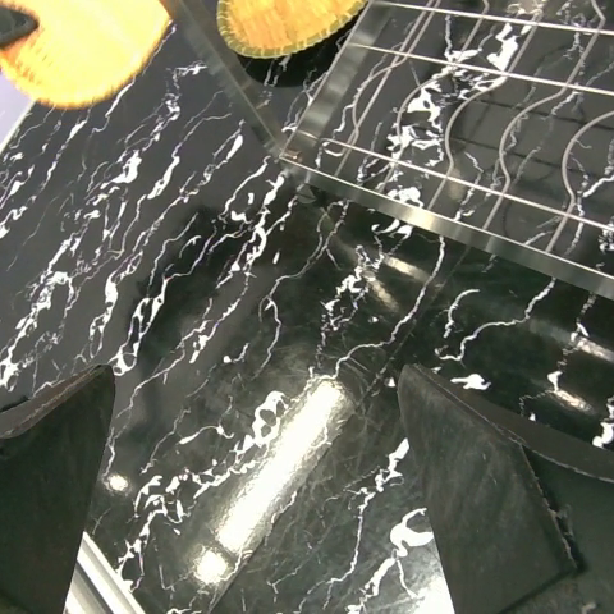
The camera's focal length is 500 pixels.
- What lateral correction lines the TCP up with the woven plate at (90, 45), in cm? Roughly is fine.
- left 12 cm
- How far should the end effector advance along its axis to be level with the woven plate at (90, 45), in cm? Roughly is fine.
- 28 cm
